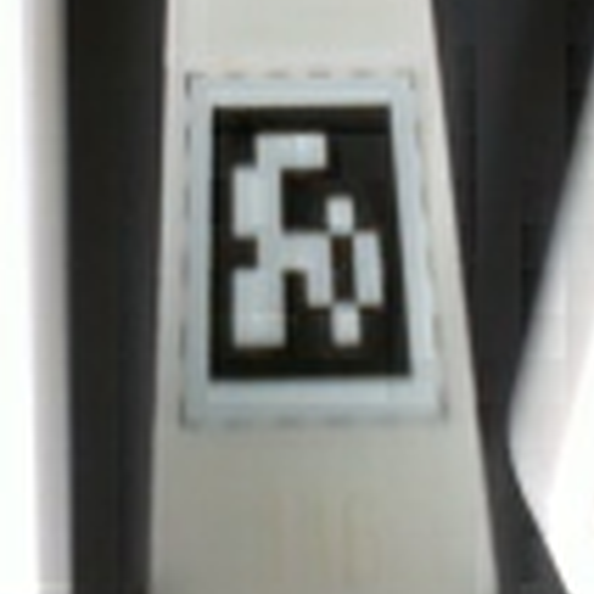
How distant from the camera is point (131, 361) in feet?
0.713

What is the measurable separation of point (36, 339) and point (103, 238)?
29mm

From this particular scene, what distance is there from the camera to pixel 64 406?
0.700 ft

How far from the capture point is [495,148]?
8.38 inches

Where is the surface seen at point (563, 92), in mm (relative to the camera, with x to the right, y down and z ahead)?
(63, -27, 212)

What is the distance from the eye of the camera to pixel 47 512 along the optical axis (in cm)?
19.9

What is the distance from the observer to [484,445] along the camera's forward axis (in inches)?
8.85

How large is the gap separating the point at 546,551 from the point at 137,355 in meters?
0.107

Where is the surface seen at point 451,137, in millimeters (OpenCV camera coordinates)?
(37, -22, 212)

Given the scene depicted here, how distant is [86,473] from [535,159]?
118 mm

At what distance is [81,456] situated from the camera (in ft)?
0.724

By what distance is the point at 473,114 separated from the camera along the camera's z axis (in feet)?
0.694

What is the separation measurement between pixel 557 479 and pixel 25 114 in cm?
12.2

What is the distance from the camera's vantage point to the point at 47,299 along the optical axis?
0.646 feet

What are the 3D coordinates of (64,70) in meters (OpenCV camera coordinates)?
(-0.055, -0.030, 0.206)

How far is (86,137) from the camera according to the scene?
20.8cm

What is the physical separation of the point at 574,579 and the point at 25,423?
0.121m
